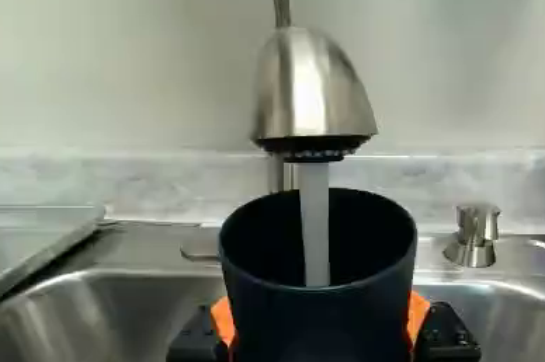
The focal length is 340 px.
Q: In a horizontally flipped, selfie-style version of this photo, is the faucet on the right or left?
A: left
Q: If the left half of the photo were blacked out, could you still see the faucet?
A: yes
